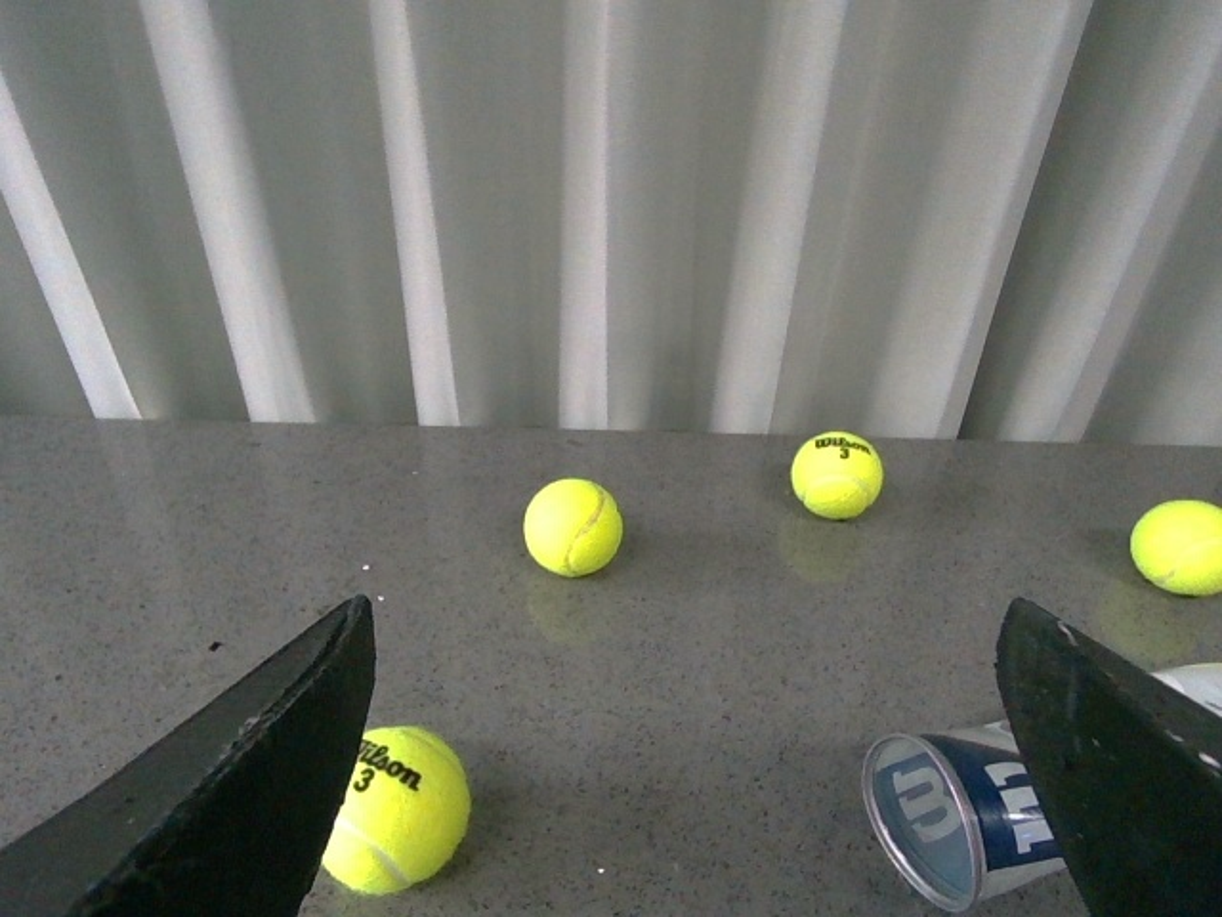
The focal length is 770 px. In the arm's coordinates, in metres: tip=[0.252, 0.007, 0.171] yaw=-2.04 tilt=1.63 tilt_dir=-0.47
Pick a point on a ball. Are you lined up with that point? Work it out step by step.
Ball: pixel (409, 812)
Where the gripper would land if it went straight down: below the image
Gap right in the image ≈ -0.085 m
Gap up in the image ≈ 0.135 m
Image right, in the arm's axes = (cos(yaw), sin(yaw)) = (cos(-2.04), sin(-2.04)) = (-0.452, -0.892)
Image up, in the arm's axes = (-sin(yaw), cos(yaw)) = (0.892, -0.452)
Move = gap right × image right + gap up × image up = -0.085 × (-0.452, -0.892) + 0.135 × (0.892, -0.452) = (0.159, 0.015) m
Target = tip + move = (0.252, 0.007) + (0.159, 0.015) = (0.411, 0.022) m
Distance to move = √(0.159² + 0.015²) = 0.160 m
Lined up (within 0.02 m)? 0.160 ≥ 0.02, so no
